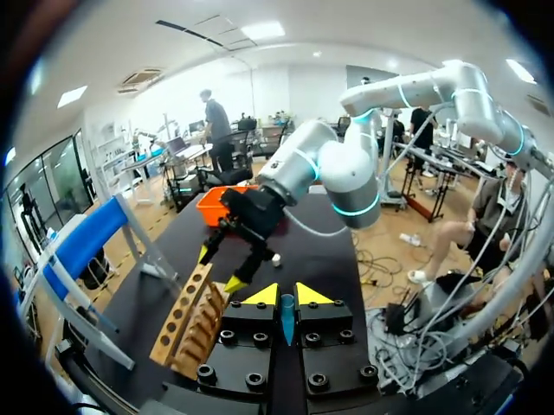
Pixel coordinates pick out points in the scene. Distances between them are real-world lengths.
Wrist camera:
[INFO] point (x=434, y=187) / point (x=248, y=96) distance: 515.3 centimeters.
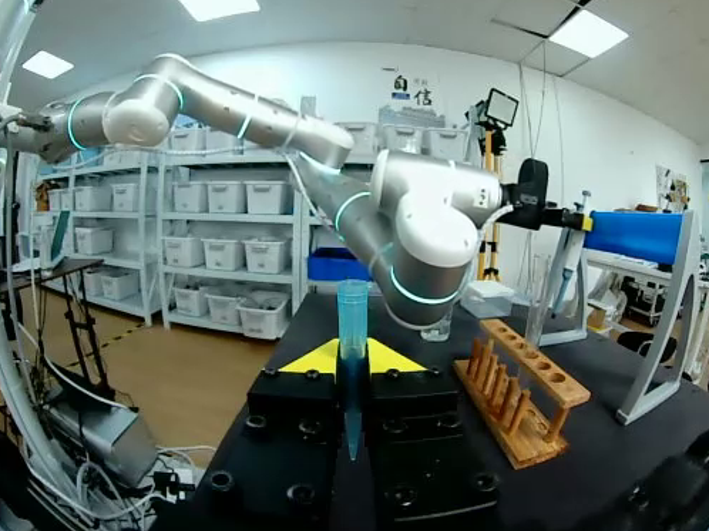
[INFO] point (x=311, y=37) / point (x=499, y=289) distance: 269.8 centimeters.
